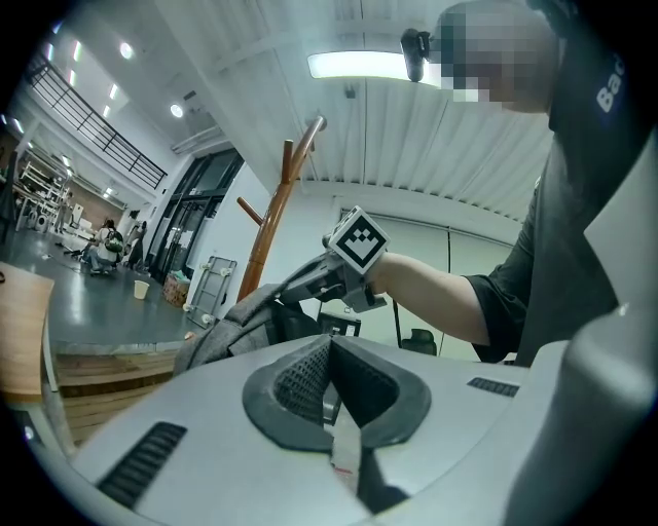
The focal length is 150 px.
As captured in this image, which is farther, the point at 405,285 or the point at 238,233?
the point at 238,233

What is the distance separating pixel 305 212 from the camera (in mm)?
2239

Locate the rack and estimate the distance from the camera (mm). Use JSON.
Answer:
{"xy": [269, 226], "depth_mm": 303}

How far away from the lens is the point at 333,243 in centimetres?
19.6

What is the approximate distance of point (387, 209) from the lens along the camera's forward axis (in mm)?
2107

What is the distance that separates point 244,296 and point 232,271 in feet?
7.335

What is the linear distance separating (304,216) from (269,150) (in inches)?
41.05

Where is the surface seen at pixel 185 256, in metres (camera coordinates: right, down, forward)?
(-3.106, -0.124, 2.652)

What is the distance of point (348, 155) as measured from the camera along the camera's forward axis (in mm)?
1677

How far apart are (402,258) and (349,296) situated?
102 mm

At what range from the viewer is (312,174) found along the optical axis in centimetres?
211.3

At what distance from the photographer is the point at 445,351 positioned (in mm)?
1492

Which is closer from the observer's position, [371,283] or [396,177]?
[371,283]

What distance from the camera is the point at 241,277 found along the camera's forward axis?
81.97 inches

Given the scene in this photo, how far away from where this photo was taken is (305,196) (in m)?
2.311

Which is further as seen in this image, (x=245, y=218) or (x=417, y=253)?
(x=245, y=218)

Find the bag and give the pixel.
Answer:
[231,324]

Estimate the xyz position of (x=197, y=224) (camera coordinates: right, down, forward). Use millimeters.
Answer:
(-2933, -844, 2815)

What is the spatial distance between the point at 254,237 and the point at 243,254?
12.03 inches
